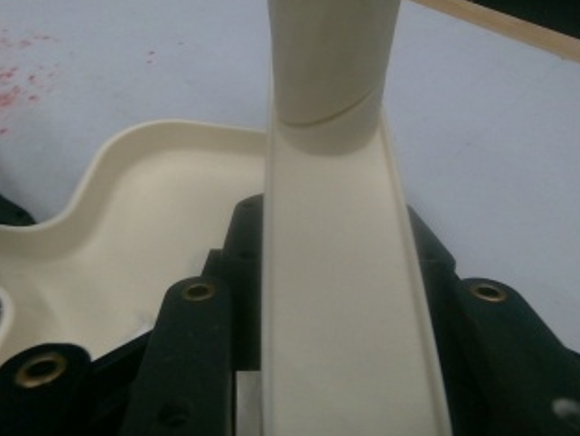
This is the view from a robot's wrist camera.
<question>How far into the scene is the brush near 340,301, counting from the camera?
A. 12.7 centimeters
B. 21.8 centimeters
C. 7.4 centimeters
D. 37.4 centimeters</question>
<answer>C.</answer>
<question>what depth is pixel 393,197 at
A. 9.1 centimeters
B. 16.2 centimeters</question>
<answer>A.</answer>
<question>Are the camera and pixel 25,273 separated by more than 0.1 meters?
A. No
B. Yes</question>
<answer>B.</answer>
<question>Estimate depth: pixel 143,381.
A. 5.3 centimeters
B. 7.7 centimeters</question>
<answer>A.</answer>
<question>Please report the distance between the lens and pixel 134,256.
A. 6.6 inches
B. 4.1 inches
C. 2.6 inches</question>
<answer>A.</answer>
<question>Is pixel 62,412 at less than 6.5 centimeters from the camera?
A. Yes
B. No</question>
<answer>A.</answer>
